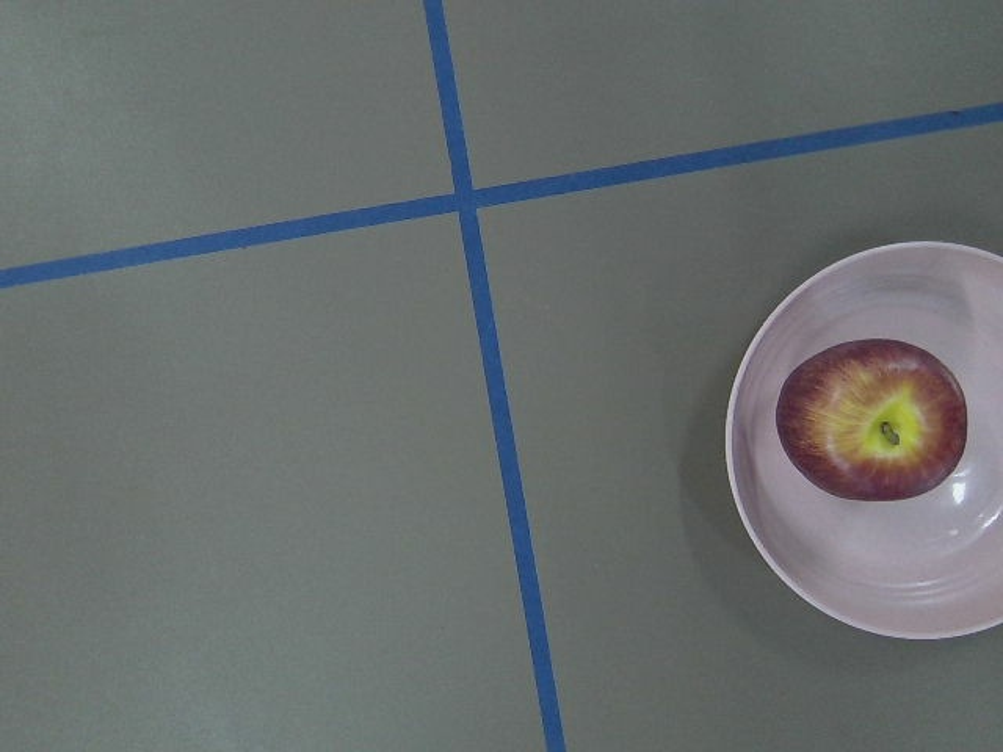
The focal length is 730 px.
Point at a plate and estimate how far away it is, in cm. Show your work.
Position in the image: (911, 567)
Opposite edges: (864, 253), (864, 629)
Apparent size = 629 − 253 = 376 px
Real size ≈ 19.1 cm
Depth = focal length × real size ÷ apparent size = 730 × 19.1 ÷ 376 = 37.1 cm
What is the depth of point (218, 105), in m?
0.401
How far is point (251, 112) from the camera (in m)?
0.401
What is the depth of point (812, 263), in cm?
39.3
